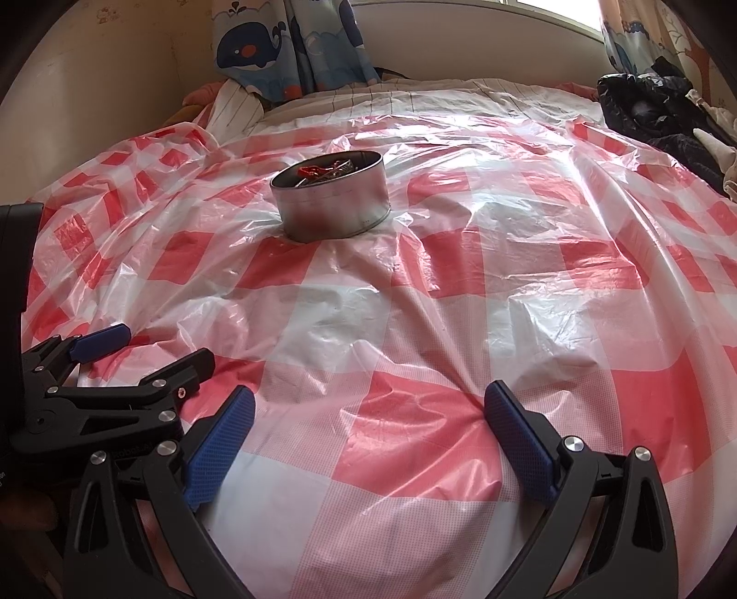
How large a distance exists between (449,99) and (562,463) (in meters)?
0.797

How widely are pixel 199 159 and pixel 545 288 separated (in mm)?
669

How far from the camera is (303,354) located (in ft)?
0.455

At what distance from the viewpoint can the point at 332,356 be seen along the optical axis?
0.136 meters

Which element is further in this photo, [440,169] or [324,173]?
[440,169]

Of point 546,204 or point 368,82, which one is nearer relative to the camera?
point 546,204

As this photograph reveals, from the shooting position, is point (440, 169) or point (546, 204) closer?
point (546, 204)

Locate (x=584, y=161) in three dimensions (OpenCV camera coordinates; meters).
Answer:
(0.240, -0.165, 0.217)

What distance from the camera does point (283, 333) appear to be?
0.150 metres

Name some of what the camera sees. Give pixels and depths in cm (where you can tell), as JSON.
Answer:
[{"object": "striped cover", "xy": [414, 99], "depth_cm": 58.5}, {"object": "whale-print curtain", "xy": [286, 46]}]

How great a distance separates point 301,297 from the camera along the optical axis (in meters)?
0.167

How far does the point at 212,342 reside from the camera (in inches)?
6.00

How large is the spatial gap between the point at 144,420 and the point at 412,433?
3.89 inches

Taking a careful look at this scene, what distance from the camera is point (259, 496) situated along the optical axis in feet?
0.243

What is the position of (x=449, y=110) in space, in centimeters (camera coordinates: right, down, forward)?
(18.9, -47.3, 53.7)

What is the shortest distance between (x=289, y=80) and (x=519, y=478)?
106.0 cm

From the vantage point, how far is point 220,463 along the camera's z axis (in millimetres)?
73

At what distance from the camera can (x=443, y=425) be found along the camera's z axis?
0.095m
